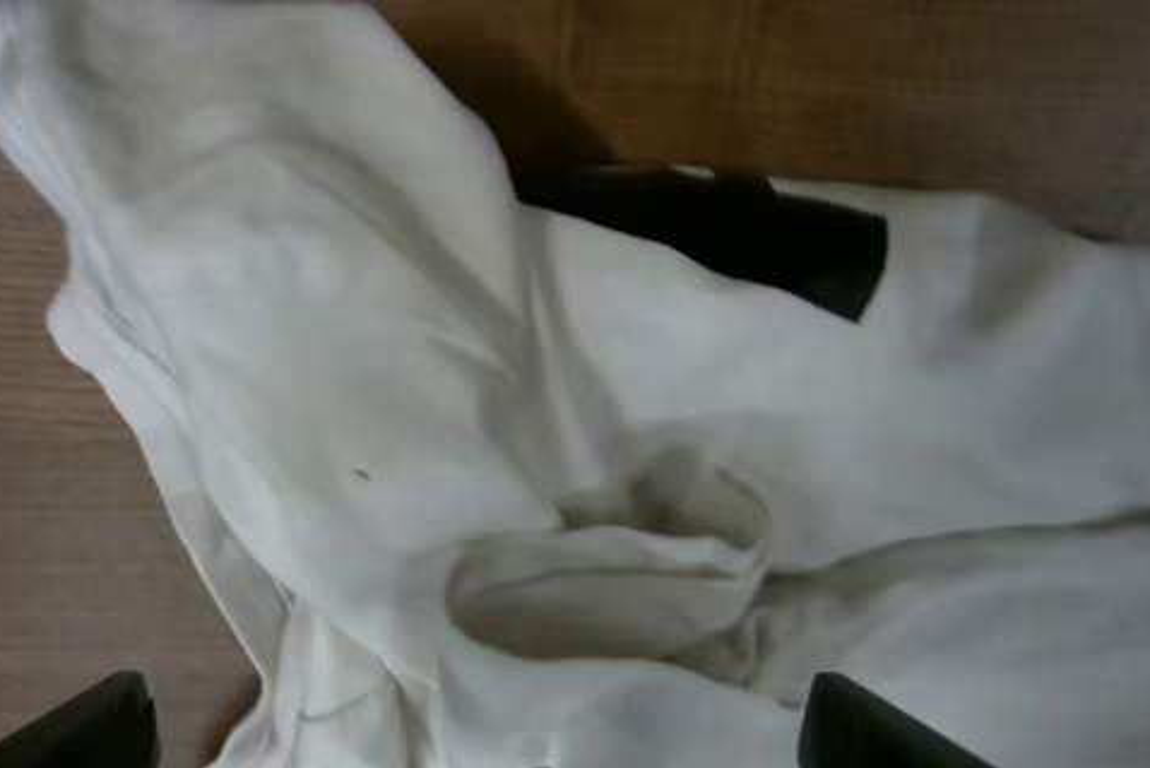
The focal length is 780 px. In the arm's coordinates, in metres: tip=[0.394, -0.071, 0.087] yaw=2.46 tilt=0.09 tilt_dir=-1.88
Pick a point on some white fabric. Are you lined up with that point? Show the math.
White fabric: pixel (544, 465)
Going straight down, the gripper lands at: (486, 574)
Offset right in the picture ~ 0.008 m
Offset up in the picture ~ 0.018 m
Picture right, in the arm's axes = (cos(yaw), sin(yaw)) = (cos(2.46), sin(2.46)) = (-0.777, 0.630)
Picture up, in the arm's axes = (-sin(yaw), cos(yaw)) = (-0.630, -0.777)
Move = offset right * picture right + offset up * picture up = 0.008 * (-0.777, 0.630) + 0.018 * (-0.630, -0.777) = (-0.018, -0.009) m
Goal = tip + move = (0.394, -0.071) + (-0.018, -0.009) = (0.376, -0.080) m
Distance to move = sqrt((-0.018)**2 + (-0.009)**2) = 0.02012 m
Lined up (within 0.02 m)? 0.02012 >= 0.02, so no
